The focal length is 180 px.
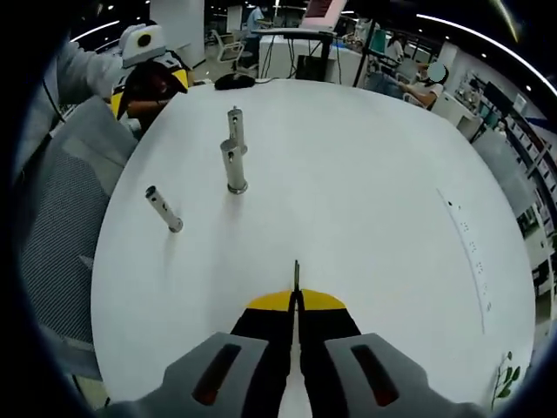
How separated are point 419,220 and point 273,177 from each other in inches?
8.48

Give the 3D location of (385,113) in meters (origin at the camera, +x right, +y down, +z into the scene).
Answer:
(0.262, -0.265, 0.404)

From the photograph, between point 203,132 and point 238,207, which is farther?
point 203,132

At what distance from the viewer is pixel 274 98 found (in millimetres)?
363

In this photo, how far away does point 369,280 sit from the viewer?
0.17 metres

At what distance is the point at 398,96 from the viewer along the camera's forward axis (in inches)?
52.83

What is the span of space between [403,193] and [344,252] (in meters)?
0.15

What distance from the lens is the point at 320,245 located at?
18.7 centimetres

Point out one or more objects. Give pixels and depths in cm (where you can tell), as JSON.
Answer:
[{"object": "bare pin", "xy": [164, 209], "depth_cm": 14.5}, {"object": "thin cotter pin", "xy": [296, 273]}]

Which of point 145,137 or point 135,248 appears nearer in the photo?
point 135,248

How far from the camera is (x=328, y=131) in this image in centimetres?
30.5

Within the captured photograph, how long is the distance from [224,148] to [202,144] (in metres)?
0.13

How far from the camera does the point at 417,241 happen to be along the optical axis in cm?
20.0

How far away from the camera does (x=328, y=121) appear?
0.33 meters

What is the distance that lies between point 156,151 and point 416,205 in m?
0.43

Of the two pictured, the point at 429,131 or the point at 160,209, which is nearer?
the point at 160,209

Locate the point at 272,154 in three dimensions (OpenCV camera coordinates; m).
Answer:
(-0.023, -0.080, 0.254)

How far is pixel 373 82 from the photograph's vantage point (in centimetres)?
139.2
